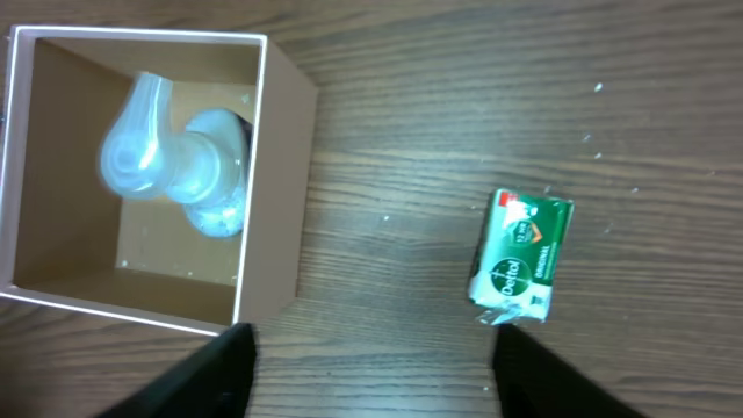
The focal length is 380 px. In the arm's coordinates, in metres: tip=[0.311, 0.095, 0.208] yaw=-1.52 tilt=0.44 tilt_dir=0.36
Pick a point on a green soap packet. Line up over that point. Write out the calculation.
Green soap packet: at (527, 224)
Where the gripper would land: (407, 248)
Error right in the picture ≈ 0.087 m
Error up in the picture ≈ 0.023 m
Picture right, in the arm's axes = (cos(yaw), sin(yaw)) = (cos(-1.52), sin(-1.52)) = (0.051, -0.999)
Picture up, in the arm's axes = (-sin(yaw), cos(yaw)) = (0.999, 0.051)
Move = error right * picture right + error up * picture up = 0.087 * (0.051, -0.999) + 0.023 * (0.999, 0.051) = (0.027, -0.086) m
New position = tip + move = (0.311, 0.095) + (0.027, -0.086) = (0.338, 0.009) m
Distance to move = sqrt(0.027^2 + (-0.086)^2) = 0.090 m
Already lined up (within 0.02 m)? 0.090 >= 0.02, so no
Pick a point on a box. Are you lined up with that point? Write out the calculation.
Box: at (107, 256)
Where the gripper would land: (407, 248)
Error right in the picture ≈ -0.276 m
Error up in the picture ≈ -0.014 m
Picture right, in the arm's axes = (cos(yaw), sin(yaw)) = (cos(-1.52), sin(-1.52)) = (0.051, -0.999)
Picture up, in the arm's axes = (-sin(yaw), cos(yaw)) = (0.999, 0.051)
Move = error right * picture right + error up * picture up = -0.276 * (0.051, -0.999) + (-0.014) * (0.999, 0.051) = (-0.028, 0.275) m
New position = tip + move = (0.311, 0.095) + (-0.028, 0.275) = (0.283, 0.370) m
Distance to move = sqrt((-0.028)^2 + 0.275^2) = 0.276 m
Lined up (within 0.02 m)? 0.276 >= 0.02, so no
